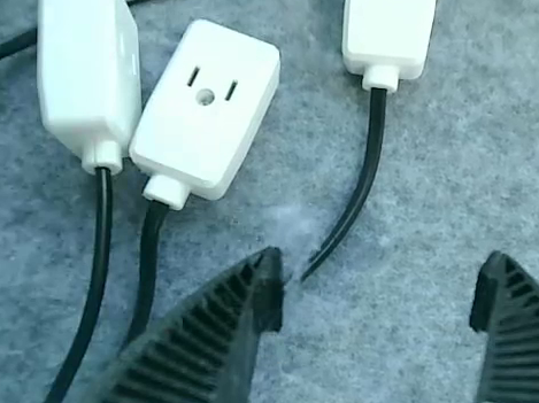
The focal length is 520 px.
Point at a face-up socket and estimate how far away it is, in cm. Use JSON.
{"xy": [206, 108], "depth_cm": 14.9}
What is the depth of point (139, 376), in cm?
8.6
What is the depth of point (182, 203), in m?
0.146
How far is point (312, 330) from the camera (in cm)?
15.0
